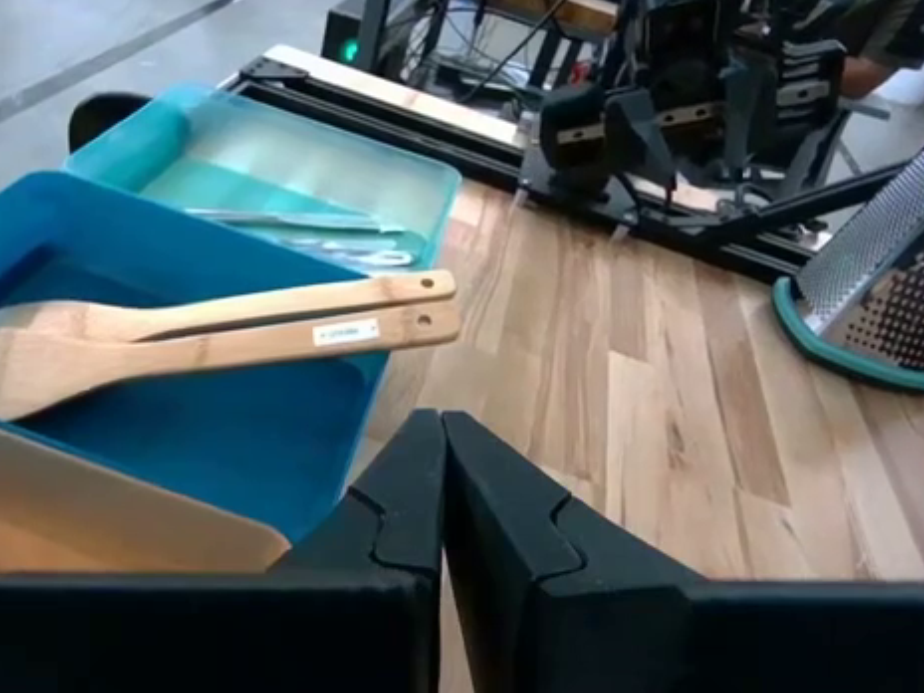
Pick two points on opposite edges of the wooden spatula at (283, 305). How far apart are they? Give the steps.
Real size ≈ 26.1 cm
Edges: (8, 328), (455, 292)
Size in pixels = √((455 − 8)² + (328 − 292)²) = 448 px
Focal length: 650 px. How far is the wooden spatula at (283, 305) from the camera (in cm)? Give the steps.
Distance = focal length × real size / size in pixels = 650 × 26.1 / 448 = 37.9 cm
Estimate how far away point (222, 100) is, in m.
0.569
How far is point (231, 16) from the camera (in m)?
3.390
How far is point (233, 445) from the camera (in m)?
0.381
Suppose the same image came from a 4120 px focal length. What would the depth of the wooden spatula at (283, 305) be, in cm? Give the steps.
Distance = focal length × real size / size in pixels = 4120 × 26.1 / 448 = 240.0 cm
